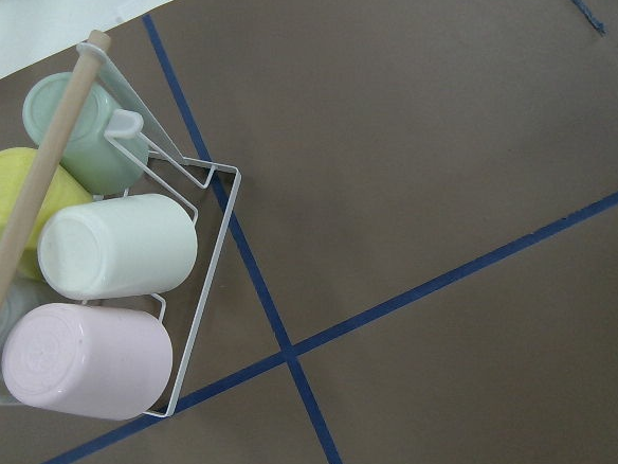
Question: I'd like the distance from the camera to pixel x=107, y=233. Give it in metres.
Answer: About 0.293 metres.

Question: I'd like the distance from the camera to pixel x=327, y=233. Give it in metres.
Answer: About 0.449 metres.

Question: I'd like the distance from the camera to pixel x=269, y=460. Give it in metres.
Answer: About 0.397 metres.

Question: I'd like the distance from the camera to pixel x=38, y=382. Give it in metres.
Answer: About 0.266 metres.

Question: I'd like the distance from the camera to pixel x=16, y=462. Give it in metres.
Answer: About 0.414 metres.

Question: I'd like the distance from the camera to pixel x=522, y=351. Give it in metres.
Answer: About 0.403 metres.

